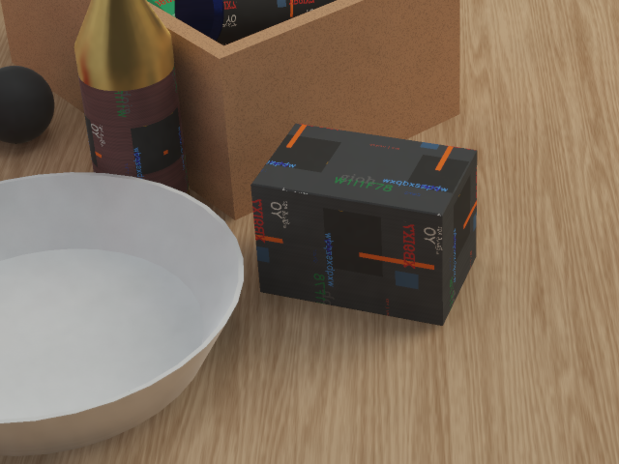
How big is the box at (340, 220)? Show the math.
Real size: about 14.1 cm
Endpoints: (252, 207), (475, 240)
Size in pixels = sqrt((475 - 252)^2 + (240 - 207)^2) = 225 px
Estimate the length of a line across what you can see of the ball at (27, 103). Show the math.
Real size: about 5.2 cm
Endpoints: (27, 68), (27, 141)
Size in pixels = 141 - 68 = 73 px
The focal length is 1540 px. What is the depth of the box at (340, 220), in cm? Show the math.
Depth = focal length * real size / size in pixels = 1540 * 14.1 / 225 = 96.5 cm
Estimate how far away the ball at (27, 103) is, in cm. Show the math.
Depth = focal length * real size / size in pixels = 1540 * 5.2 / 73 = 109.7 cm
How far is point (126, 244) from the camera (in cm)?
98.0
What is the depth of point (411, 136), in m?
1.09
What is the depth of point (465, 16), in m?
1.24
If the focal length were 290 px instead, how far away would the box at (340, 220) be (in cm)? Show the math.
Depth = focal length * real size / size in pixels = 290 * 14.1 / 225 = 18.2 cm
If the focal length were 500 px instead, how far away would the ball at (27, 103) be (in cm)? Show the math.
Depth = focal length * real size / size in pixels = 500 * 5.2 / 73 = 35.6 cm
